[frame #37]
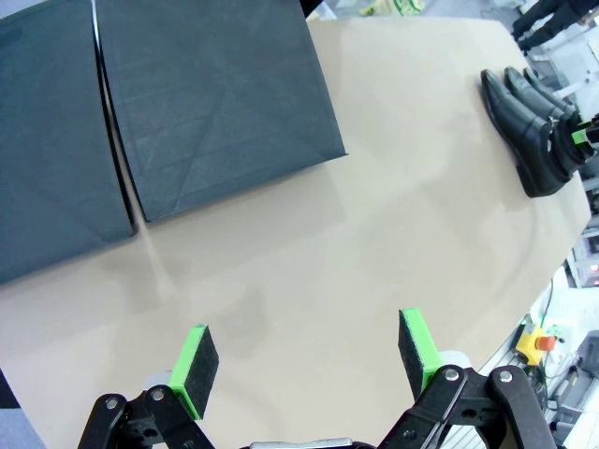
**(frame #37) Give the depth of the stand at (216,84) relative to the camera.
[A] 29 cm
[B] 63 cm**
A

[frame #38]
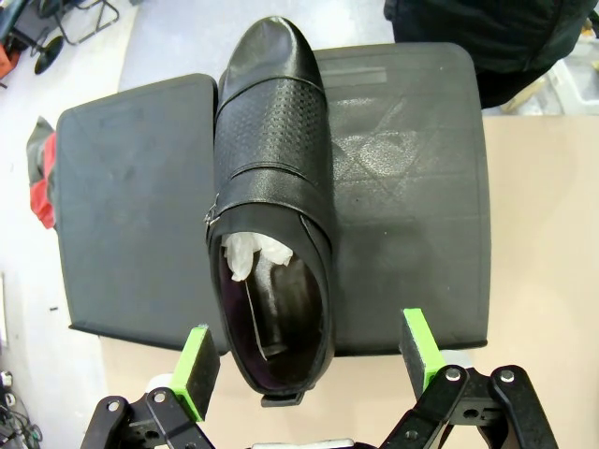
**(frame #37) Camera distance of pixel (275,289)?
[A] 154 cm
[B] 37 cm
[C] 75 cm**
B

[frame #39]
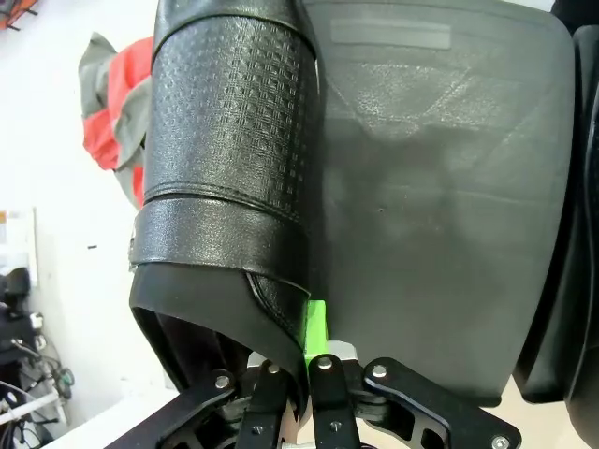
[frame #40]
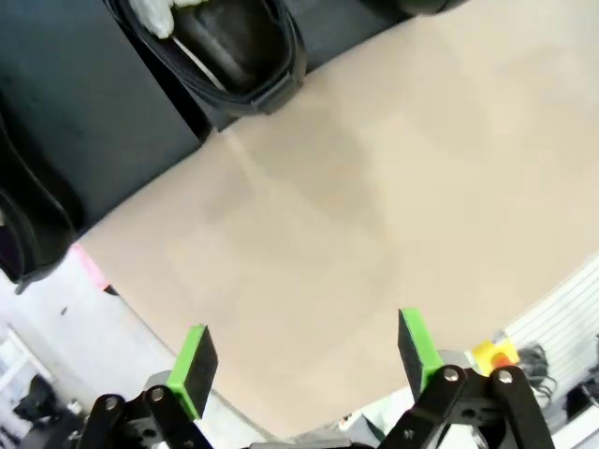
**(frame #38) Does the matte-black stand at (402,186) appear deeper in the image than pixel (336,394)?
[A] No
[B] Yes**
A

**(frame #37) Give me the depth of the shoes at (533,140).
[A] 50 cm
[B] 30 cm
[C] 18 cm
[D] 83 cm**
A

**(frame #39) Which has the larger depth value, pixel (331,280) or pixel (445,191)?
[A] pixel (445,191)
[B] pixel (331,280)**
B

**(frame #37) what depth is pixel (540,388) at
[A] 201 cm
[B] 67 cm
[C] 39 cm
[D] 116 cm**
B

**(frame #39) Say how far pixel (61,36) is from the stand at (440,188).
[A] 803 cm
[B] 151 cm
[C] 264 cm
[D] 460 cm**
C

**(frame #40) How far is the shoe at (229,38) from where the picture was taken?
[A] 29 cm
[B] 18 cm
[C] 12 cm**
B

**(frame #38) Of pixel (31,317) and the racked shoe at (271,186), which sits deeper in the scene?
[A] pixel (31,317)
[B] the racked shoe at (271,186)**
A

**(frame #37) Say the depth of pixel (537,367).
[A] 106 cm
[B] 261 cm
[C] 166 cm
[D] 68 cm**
D

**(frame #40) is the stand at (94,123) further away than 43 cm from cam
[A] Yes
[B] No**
B

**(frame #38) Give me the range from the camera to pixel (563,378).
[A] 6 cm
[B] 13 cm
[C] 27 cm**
C

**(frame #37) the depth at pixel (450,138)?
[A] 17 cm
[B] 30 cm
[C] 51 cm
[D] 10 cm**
C

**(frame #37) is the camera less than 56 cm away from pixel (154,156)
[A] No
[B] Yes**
B

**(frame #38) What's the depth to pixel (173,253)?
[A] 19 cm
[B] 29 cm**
B

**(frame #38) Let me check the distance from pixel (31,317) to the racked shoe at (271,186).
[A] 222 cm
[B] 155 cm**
A

